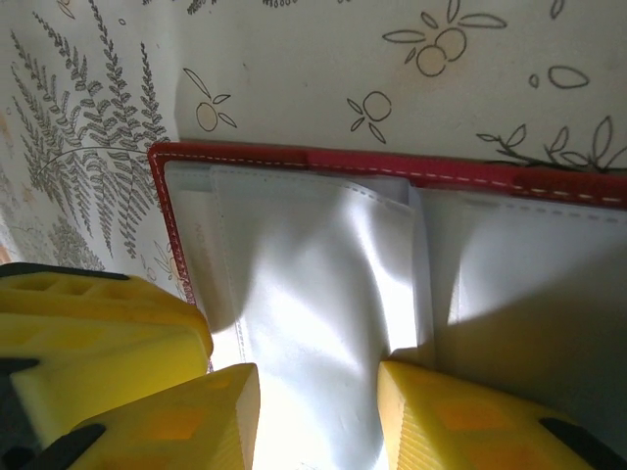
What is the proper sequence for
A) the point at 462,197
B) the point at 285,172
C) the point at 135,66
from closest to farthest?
the point at 462,197 < the point at 285,172 < the point at 135,66

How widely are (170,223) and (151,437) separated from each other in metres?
0.076

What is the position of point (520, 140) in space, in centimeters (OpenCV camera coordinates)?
(3.3, -1.5, 6.0)

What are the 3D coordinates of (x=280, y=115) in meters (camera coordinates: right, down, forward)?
(-0.008, -0.028, 0.088)

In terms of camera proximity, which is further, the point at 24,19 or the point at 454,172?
the point at 24,19

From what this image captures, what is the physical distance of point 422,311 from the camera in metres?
0.080

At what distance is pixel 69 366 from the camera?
77mm

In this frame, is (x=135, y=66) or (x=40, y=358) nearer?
(x=40, y=358)

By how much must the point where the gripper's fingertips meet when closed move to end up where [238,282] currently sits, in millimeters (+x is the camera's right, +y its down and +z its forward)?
(-24, -22, 19)

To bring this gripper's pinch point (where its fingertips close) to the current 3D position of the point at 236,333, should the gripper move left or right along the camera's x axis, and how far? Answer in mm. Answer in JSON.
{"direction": "left", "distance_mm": 27}

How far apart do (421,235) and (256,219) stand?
43 mm

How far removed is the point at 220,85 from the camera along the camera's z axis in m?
0.096

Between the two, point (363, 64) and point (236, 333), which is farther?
point (236, 333)

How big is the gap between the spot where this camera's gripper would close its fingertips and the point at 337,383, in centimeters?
1.4

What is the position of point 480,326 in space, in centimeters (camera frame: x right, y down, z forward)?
(3.2, 1.8, 7.4)

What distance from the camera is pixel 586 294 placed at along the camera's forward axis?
2.43 inches

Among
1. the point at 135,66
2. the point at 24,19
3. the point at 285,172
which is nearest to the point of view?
the point at 285,172

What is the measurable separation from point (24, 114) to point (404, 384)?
212 millimetres

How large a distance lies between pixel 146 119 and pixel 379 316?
0.312ft

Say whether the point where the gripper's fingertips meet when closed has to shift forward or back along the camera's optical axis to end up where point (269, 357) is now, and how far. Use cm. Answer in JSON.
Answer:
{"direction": "forward", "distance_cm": 2.5}

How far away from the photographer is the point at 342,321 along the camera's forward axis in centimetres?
9.4

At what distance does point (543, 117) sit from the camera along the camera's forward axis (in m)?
0.057

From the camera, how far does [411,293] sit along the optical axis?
79 mm

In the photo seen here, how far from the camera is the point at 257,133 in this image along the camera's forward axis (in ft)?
0.311

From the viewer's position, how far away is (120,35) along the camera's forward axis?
114 millimetres

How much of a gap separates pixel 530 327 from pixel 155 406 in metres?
0.070

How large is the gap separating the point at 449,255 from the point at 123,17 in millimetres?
111
